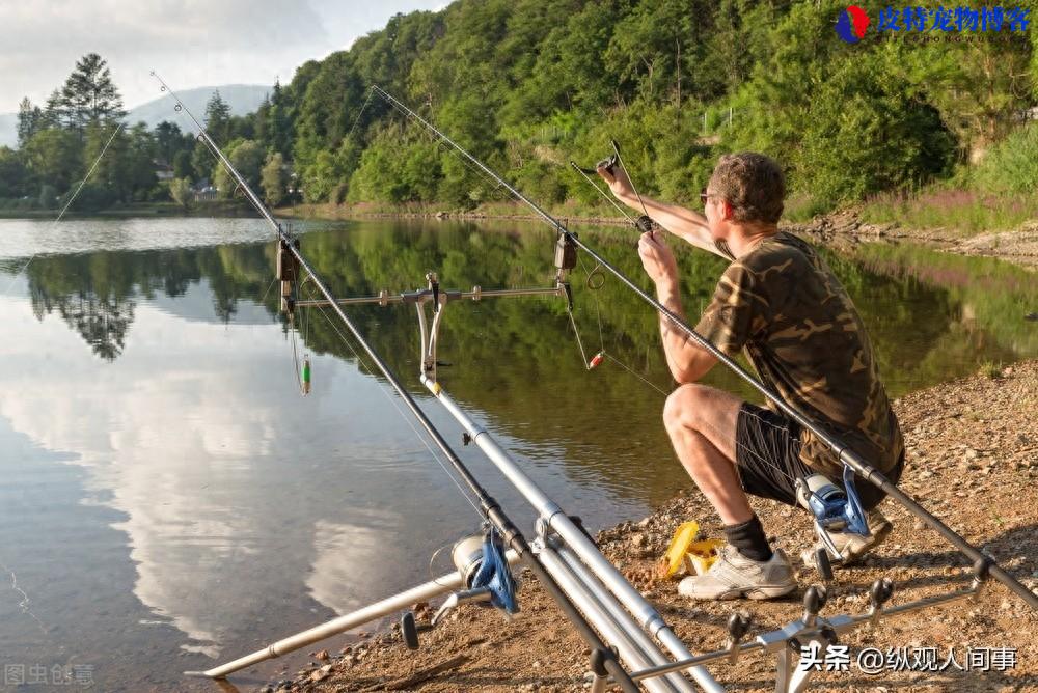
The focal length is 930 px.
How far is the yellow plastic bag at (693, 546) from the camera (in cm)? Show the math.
Endpoints: (696, 520), (668, 579)
Real size ≈ 30.5 cm
Size in the image = √((696 - 668)² + (579 - 520)²) = 65 px
Depth = focal length · real size / size in the image = 930 · 30.5 / 65 = 436.4 cm
